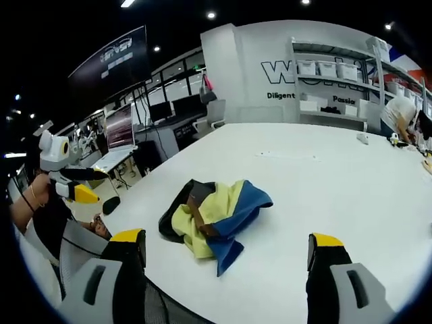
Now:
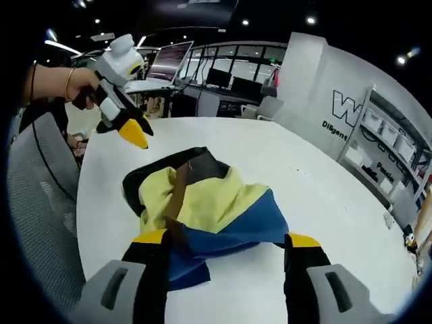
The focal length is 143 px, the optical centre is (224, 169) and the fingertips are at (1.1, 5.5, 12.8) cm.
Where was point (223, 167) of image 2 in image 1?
[211, 185]
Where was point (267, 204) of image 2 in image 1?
[249, 190]
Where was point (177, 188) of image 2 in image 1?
[194, 213]
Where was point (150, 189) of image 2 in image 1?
[179, 223]
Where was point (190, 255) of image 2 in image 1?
[224, 238]
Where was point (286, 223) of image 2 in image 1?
[265, 192]
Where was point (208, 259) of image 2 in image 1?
[235, 236]
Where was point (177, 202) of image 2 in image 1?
[199, 219]
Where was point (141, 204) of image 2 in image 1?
[180, 235]
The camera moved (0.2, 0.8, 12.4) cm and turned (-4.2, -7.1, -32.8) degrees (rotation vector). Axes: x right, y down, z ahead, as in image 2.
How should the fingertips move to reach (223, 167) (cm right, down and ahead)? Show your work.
In image 1: (211, 185)
Lens distortion: small
Without the rotation = (211, 185) rotated by (4.2, 7.1, 32.8) degrees = (224, 170)
Shift in y = 170 - 167 = 3 px, too small to triangulate
Estimated depth ≈ 29.4 cm
Right of the camera = (x - centre x) × depth / focal length = (223 - 224) × 29.4 / 143 = -0.2 cm
Down from the camera = (y - centre y) × depth / focal length = (167 - 169) × 29.4 / 143 = -0.4 cm
Offset = (right, down, depth) - fingertips = (-0.2, -0.4, 29.4) - (1.1, 5.5, 12.8) = (-1.3, -5.9, 16.6) cm
Would the fingertips close on that exact spot? no
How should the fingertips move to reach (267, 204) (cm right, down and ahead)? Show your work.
In image 1: (249, 190)
Lens distortion: too large to triangulate
Estimated depth ≈ 19.9 cm
Right of the camera ≈ 6.4 cm
Down from the camera ≈ 5.3 cm
Offset = (right, down, depth) - fingertips = (6.4, 5.3, 19.9) - (1.1, 5.5, 12.8) = (5.3, -0.2, 7.1) cm
Would the fingertips close on that exact spot? no
